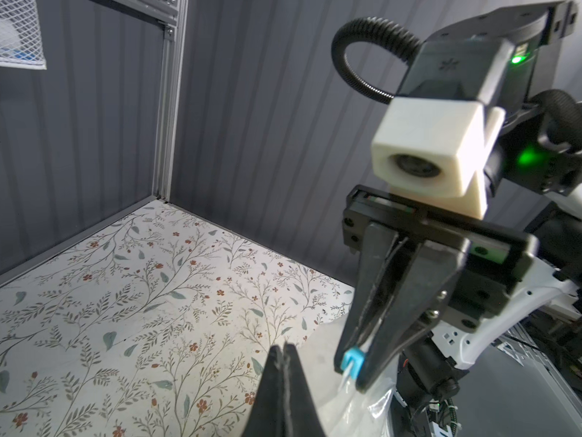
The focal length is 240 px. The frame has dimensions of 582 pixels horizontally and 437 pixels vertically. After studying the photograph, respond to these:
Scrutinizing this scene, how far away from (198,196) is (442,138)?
78.6 cm

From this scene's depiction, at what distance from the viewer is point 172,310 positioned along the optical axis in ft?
1.539

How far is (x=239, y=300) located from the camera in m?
0.544

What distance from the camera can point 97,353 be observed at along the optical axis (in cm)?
36.9

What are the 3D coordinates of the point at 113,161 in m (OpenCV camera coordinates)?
(-0.432, -0.129, 0.576)

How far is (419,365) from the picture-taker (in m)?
0.428

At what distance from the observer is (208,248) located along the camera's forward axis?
25.13 inches

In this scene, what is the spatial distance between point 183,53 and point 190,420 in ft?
2.410

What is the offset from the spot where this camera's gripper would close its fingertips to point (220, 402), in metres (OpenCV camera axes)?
(-0.106, 0.218, 0.285)

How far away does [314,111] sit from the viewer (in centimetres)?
61.4

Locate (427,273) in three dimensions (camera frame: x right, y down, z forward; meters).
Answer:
(0.069, 0.026, 0.128)

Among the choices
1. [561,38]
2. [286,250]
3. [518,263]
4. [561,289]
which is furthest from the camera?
[286,250]

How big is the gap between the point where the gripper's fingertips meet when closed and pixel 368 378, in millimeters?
56

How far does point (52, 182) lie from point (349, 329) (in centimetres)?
60.3

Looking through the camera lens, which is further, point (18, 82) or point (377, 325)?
point (18, 82)

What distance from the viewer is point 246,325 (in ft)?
1.647

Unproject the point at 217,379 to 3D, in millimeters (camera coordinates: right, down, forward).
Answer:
(-123, 250, 402)

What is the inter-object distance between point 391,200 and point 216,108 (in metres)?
0.625

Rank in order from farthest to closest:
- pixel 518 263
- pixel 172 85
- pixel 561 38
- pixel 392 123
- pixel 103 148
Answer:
pixel 172 85 → pixel 103 148 → pixel 561 38 → pixel 518 263 → pixel 392 123

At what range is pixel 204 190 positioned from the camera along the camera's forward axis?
76.9 centimetres

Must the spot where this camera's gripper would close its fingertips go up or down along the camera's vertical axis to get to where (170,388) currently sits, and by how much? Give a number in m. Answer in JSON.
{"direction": "down", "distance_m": 0.193}

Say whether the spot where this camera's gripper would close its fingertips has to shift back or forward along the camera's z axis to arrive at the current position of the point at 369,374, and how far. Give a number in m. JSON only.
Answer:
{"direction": "forward", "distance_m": 0.028}

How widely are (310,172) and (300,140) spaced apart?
86mm

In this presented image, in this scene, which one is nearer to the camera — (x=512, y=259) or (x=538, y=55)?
(x=512, y=259)

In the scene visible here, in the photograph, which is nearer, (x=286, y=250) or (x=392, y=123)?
(x=392, y=123)

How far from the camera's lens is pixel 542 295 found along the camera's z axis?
0.349m

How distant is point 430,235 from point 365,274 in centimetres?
4.0
